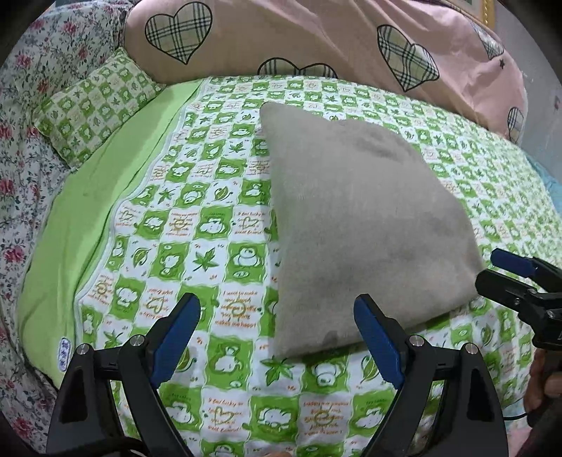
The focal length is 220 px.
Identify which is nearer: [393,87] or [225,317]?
[225,317]

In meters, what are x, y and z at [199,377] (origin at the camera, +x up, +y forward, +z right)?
(-0.115, 0.144, -0.063)

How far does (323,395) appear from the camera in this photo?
0.134 meters

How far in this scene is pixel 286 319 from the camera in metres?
0.147

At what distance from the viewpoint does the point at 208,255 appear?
0.213 meters

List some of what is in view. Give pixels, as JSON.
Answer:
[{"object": "floral quilt", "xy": [21, 147]}]

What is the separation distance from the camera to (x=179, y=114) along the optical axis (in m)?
0.370

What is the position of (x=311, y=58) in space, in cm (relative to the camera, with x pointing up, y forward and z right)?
(43.9, 39.6, 8.5)

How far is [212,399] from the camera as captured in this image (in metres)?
0.134

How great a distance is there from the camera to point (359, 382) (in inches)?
5.54

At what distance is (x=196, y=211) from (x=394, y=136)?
0.993 ft

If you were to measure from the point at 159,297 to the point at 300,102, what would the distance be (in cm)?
42.7

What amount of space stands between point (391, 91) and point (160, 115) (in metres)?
0.594

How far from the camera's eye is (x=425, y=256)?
16.6 cm

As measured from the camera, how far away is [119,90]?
0.349 meters

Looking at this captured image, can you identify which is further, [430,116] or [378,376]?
[430,116]

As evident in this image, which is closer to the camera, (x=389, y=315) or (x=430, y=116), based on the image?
(x=389, y=315)

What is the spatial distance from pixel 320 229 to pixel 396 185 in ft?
0.350
